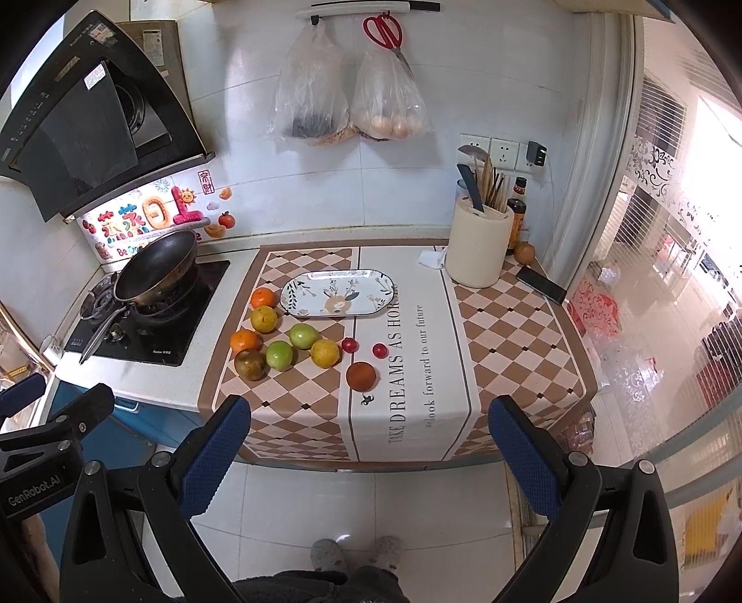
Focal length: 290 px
If the cream utensil holder @ (477, 243) were tagged 'small' and the yellow citrus fruit @ (325, 352) tagged 'large', would the tags be wrong?
Answer:
Yes
Which of the yellow citrus fruit @ (325, 352) or the oval floral plate @ (330, 291) would be the wrong answer to 'which is smaller in real life?'
Answer:
The oval floral plate
